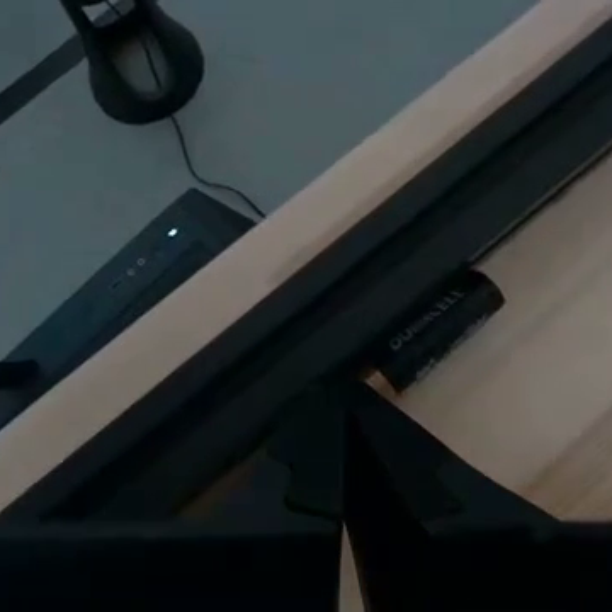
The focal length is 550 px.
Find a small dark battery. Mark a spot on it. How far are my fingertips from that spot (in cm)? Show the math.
Where the fingertips would meet: at (335, 407), depth ≈ 11.0 cm
Small dark battery: at (447, 315), depth ≈ 10.4 cm
Ahead = object depth - fingertip depth = 10.4 - 11.0 = -0.6 cm
Right of the fingertips ≈ 2.1 cm
Down from the fingertips ≈ -1.8 cm
Straight-line distance = sqrt(ahead^2 + right^2 + down^2) = sqrt((-0.6)^2 + 2.1^2 + (-1.8)^2) = 2.8 cm
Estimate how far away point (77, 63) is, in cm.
120.0
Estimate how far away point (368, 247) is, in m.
0.099
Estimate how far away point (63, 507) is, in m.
0.095
